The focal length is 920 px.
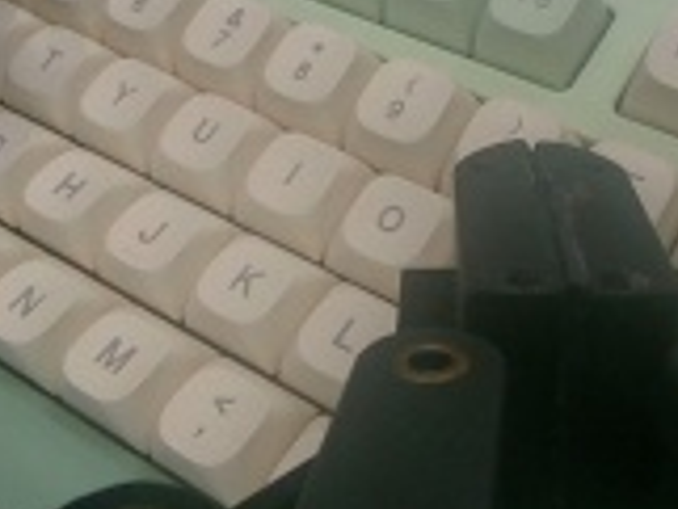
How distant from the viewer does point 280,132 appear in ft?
0.505

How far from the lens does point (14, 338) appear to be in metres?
0.144

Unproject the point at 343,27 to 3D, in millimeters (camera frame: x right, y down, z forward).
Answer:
(1, -41, 167)

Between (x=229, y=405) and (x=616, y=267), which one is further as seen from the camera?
(x=229, y=405)

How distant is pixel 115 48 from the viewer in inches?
6.92

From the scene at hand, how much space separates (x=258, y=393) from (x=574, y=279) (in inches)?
2.51

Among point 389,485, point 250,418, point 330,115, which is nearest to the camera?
point 389,485

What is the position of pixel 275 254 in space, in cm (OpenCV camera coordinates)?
(-0.9, 0.0, 14.2)

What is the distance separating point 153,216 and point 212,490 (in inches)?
1.81

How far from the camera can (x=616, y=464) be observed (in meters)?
0.080

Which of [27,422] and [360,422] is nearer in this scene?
[360,422]

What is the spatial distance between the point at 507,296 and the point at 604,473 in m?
0.019

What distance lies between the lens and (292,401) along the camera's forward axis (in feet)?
0.429

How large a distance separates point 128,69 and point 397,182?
0.186 feet

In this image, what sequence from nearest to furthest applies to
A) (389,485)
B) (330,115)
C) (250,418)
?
(389,485)
(250,418)
(330,115)

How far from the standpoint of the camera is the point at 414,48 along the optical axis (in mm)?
160

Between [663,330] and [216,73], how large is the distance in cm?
10.6

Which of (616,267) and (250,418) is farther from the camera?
(250,418)

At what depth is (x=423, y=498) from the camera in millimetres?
59

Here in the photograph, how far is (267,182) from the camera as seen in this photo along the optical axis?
148 mm

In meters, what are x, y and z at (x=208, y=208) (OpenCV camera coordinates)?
(-0.021, -0.008, 0.156)

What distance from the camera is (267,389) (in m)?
0.132

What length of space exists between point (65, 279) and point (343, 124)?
5.0 cm
